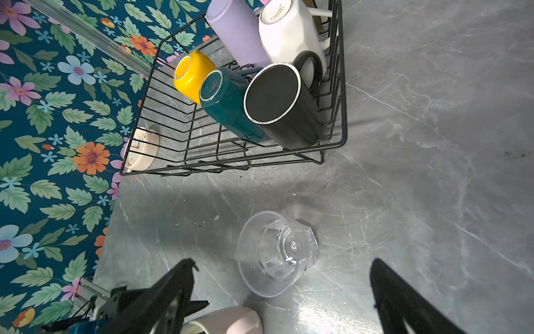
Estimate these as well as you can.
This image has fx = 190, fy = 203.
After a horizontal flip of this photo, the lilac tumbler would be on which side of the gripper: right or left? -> right
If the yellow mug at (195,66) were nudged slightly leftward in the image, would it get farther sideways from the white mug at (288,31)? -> yes
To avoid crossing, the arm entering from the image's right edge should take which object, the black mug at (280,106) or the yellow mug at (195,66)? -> the black mug
